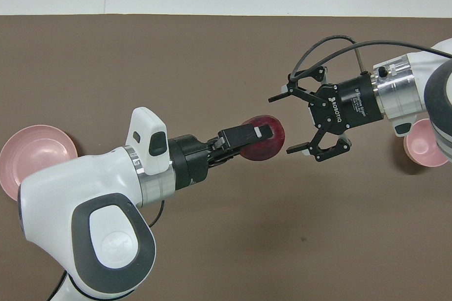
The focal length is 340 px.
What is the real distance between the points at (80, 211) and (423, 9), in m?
0.998
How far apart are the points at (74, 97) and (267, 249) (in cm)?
64.3
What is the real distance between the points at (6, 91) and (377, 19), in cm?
102.3
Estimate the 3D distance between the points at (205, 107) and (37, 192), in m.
0.554
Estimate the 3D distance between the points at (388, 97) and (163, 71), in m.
0.623
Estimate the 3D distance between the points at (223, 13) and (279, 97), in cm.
49.1
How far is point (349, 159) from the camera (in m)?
0.885
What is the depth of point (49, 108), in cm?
88.7
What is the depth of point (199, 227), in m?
0.852
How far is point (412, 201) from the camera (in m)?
0.861
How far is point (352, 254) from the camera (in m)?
0.849
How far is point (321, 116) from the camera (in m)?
0.542
